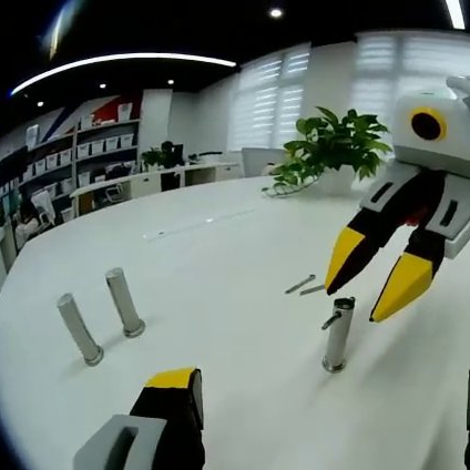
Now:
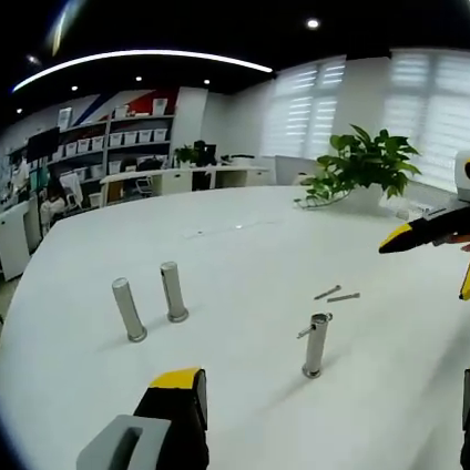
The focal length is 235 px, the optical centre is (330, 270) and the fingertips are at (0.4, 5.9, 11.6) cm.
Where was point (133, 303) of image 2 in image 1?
[82, 322]
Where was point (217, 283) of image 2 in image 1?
[178, 286]
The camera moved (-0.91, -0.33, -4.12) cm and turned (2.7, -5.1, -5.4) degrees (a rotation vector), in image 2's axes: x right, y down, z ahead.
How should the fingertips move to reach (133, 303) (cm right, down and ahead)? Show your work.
Match in image 1: (82, 322)
Lens distortion: too large to triangulate
Depth ≈ 16.7 cm
Right of the camera ≈ -19.2 cm
Down from the camera ≈ 3.2 cm
From the fingertips = (right, down, depth) - fingertips = (-19.2, 3.2, 16.7) - (0.4, 5.9, 11.6) = (-19.6, -2.7, 5.1) cm
Between the fingers? no
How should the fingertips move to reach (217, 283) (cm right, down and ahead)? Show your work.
Match in image 1: (178, 286)
Lens distortion: too large to triangulate
Depth ≈ 30.0 cm
Right of the camera ≈ -15.7 cm
Down from the camera ≈ 1.7 cm
From the fingertips = (right, down, depth) - fingertips = (-15.7, 1.7, 30.0) - (0.4, 5.9, 11.6) = (-16.1, -4.2, 18.4) cm
Between the fingers? no
